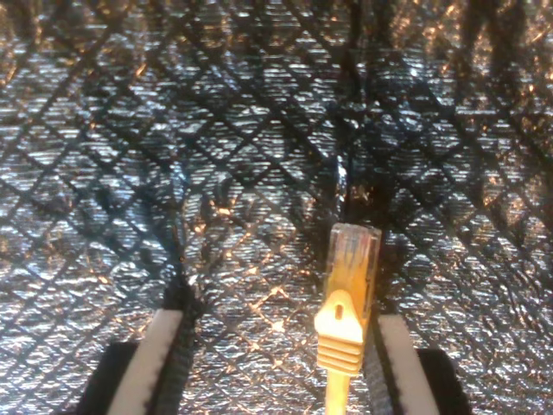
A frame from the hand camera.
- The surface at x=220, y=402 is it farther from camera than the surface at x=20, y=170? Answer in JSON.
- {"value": true}
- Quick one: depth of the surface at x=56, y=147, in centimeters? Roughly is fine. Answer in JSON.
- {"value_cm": 11}
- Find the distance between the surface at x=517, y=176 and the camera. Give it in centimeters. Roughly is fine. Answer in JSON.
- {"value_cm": 12}
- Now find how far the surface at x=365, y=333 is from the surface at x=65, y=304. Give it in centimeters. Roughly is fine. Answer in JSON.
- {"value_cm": 8}
